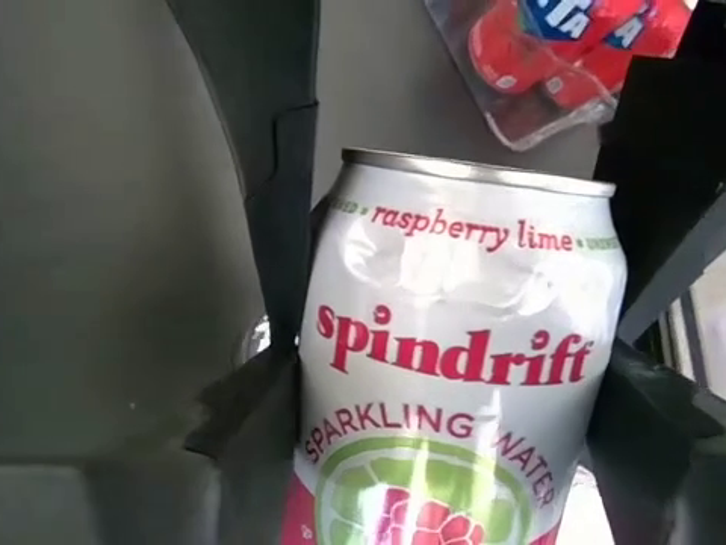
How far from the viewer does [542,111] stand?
0.41 metres

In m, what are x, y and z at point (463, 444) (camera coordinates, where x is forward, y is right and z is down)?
(0.087, 0.018, 0.031)

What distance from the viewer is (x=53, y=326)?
26.0cm

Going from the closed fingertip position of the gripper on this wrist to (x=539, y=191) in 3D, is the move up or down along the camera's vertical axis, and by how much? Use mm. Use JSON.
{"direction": "up", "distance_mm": 33}

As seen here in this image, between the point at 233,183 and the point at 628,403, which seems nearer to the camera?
the point at 628,403

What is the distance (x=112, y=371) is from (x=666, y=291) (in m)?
0.26

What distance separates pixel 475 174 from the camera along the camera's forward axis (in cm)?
8.5

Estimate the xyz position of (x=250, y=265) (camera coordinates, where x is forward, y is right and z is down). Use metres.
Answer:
(0.307, -0.070, -0.004)

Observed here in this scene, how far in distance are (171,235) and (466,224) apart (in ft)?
0.80

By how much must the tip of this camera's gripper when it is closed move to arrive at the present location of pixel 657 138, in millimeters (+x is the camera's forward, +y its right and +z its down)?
(4, 57, -50)

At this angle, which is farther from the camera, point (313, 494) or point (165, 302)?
point (165, 302)

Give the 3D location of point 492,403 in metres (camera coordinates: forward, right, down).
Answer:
(0.086, 0.023, 0.023)

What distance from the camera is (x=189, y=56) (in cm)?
31.3

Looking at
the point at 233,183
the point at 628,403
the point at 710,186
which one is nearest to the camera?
the point at 628,403

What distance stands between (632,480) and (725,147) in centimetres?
6.9

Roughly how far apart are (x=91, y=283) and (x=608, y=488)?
27.0 cm

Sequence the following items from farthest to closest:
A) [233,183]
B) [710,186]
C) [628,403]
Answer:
[233,183] > [710,186] > [628,403]

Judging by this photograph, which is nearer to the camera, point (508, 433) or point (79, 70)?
point (508, 433)

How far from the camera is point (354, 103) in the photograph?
14.06 inches

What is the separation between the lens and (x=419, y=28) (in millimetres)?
392

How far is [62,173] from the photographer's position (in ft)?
0.90

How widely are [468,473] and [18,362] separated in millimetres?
255

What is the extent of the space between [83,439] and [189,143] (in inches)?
7.02

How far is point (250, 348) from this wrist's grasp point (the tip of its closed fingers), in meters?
0.21

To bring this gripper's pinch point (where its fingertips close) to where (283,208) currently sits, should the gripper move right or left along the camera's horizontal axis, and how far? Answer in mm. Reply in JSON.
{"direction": "left", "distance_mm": 26}

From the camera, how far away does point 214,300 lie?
295mm

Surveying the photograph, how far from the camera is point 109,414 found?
0.26 m
